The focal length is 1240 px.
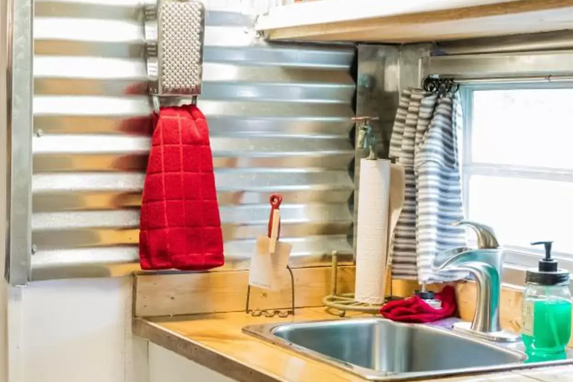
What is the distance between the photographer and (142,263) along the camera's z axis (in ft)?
8.59

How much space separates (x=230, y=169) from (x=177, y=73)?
307 mm

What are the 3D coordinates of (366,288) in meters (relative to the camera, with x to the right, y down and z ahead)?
(0.18, 0.22, 2.77)

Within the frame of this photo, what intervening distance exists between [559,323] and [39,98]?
3.70 feet

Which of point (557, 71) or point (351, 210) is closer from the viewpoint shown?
point (557, 71)

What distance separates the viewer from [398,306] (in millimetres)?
2650

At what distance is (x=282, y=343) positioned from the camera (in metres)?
2.41

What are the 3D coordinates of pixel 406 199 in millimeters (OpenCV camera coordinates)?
(268, 20, 2761)

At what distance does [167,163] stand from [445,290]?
2.21ft

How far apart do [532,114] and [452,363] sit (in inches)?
22.5

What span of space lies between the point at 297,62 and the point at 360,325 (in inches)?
24.7

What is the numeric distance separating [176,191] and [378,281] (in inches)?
20.1

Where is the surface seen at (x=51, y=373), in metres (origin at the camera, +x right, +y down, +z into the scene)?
(-0.50, 0.39, 2.62)

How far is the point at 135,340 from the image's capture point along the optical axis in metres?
2.70

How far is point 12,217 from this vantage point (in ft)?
8.30

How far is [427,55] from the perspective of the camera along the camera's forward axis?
2.83 metres

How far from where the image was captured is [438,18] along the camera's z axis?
2.17 m

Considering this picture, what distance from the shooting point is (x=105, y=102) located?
2600 mm

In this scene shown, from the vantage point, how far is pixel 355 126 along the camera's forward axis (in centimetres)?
292
